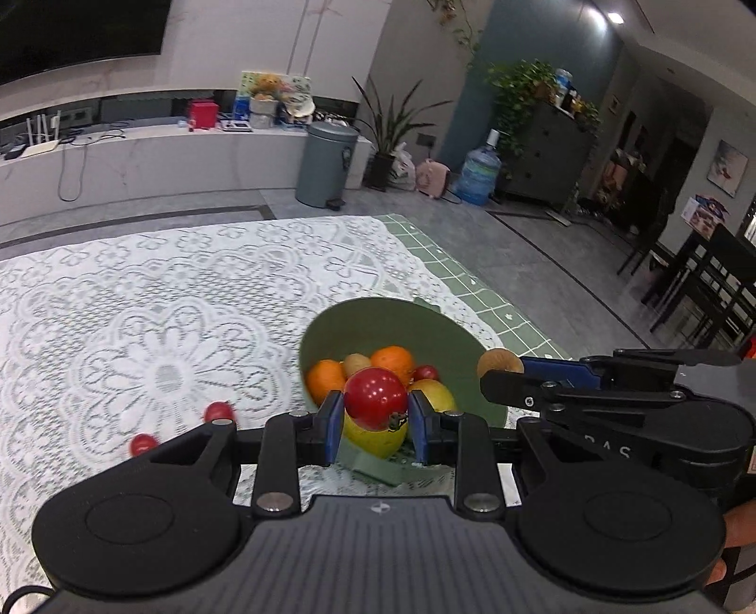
Width-wise, the red cherry tomato at (373, 393) comes in at 0.027m.
In this image, the depth of the red cherry tomato at (373, 393) is roughly 0.147m.
The distance between the lens and the green bowl is 0.368m.
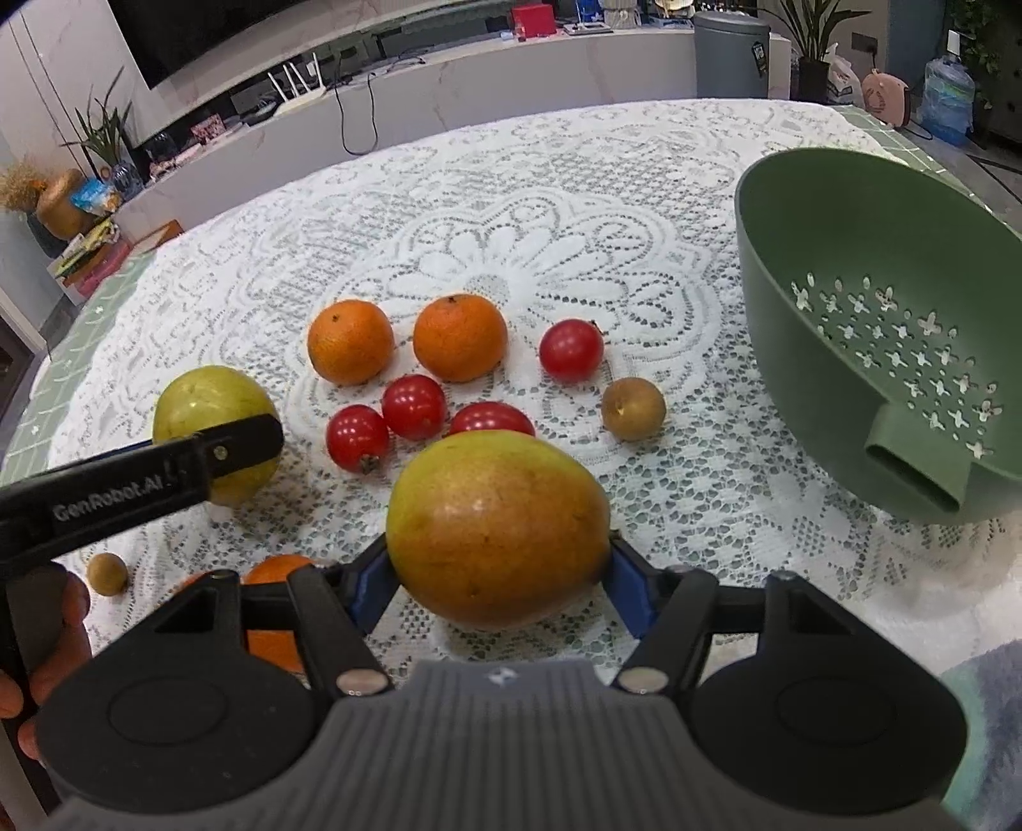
Width-wise, the small brown fruit at (633, 408) comes in at 0.027m.
In this image, the depth of the grey bin is roughly 1.009m.
The distance between the lens and the small brown fruit at (633, 408) is 0.184m.
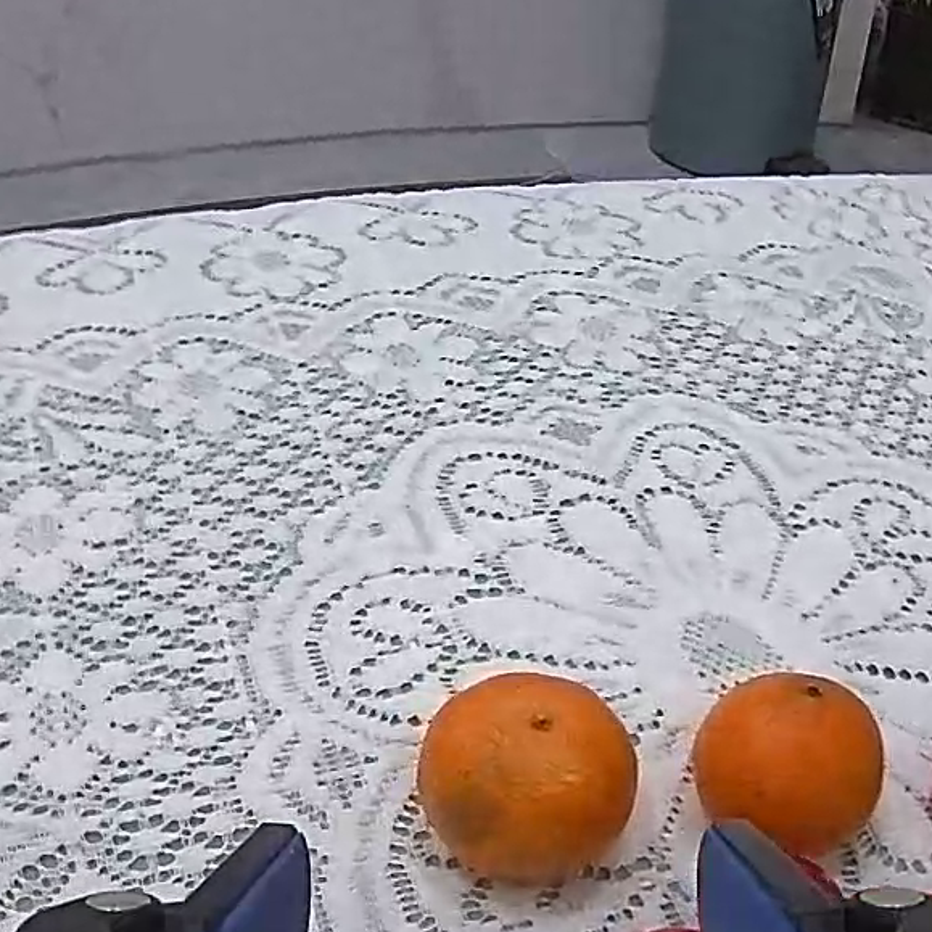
Width-wise, the orange at (525, 778) comes in at 0.047m.
In this image, the depth of the orange at (525, 778) is roughly 0.245m.
